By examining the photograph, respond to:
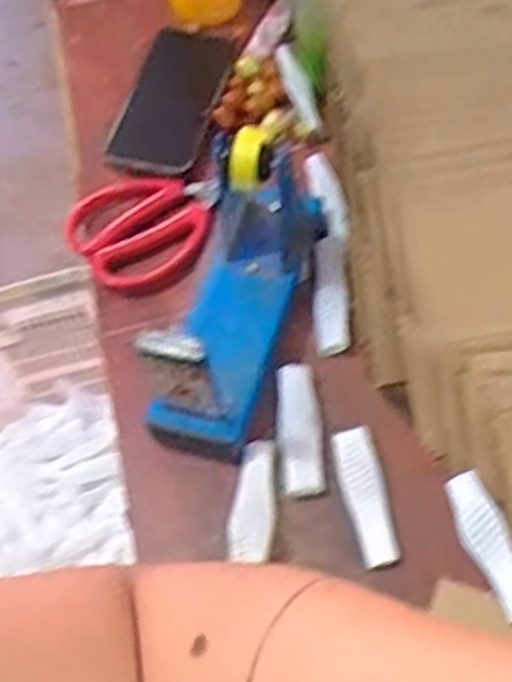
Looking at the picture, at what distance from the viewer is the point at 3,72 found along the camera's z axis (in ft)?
6.337

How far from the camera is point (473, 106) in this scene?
22.68 inches

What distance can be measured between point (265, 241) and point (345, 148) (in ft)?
0.296

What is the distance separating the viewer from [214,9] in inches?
31.70

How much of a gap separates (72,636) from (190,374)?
0.264m

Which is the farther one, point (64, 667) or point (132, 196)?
point (132, 196)

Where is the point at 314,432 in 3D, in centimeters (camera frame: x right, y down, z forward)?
(3.8, 6.0, 58.6)

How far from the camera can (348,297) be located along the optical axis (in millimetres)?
634

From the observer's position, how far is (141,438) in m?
0.613

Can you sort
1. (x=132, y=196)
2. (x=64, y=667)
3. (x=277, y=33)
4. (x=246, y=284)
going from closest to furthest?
(x=64, y=667) < (x=246, y=284) < (x=132, y=196) < (x=277, y=33)

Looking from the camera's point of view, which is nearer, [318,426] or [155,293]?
[318,426]

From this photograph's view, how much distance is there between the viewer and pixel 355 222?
2.024 ft

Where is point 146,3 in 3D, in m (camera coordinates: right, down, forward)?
(-0.092, -0.290, 0.808)

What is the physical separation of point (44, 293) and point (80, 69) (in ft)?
1.635

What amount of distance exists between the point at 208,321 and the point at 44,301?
696 millimetres

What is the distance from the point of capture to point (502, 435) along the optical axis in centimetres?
53.3

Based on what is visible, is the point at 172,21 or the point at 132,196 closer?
the point at 132,196

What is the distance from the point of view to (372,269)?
61.0cm

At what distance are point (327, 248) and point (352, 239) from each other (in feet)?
0.121

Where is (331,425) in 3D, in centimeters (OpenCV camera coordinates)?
(5.0, 5.6, 59.6)

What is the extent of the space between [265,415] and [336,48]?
0.257m

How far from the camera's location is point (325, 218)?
2.208 ft

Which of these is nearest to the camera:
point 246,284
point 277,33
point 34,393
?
point 246,284
